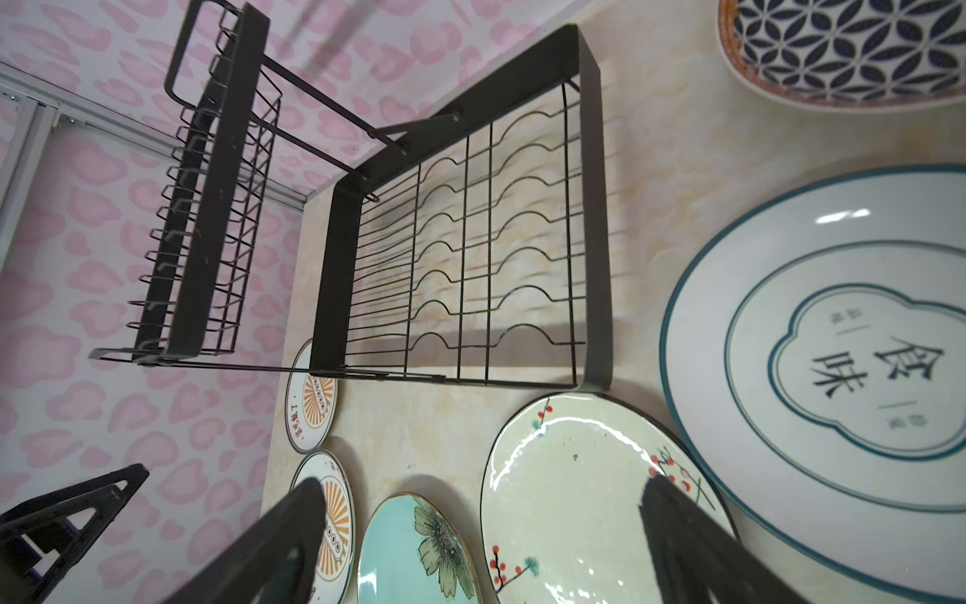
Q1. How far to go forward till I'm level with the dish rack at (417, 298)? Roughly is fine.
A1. Measured along the approach axis, the fingertips are short of the dish rack at (417, 298) by 34 centimeters.

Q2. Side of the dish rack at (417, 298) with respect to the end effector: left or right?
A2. To bring the tool in line with the dish rack at (417, 298), nudge it left.

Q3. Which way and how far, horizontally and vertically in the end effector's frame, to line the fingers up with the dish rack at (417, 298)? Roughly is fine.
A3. Aligning the claw with the dish rack at (417, 298) in the gripper frame takes 8 centimeters left and 11 centimeters down.

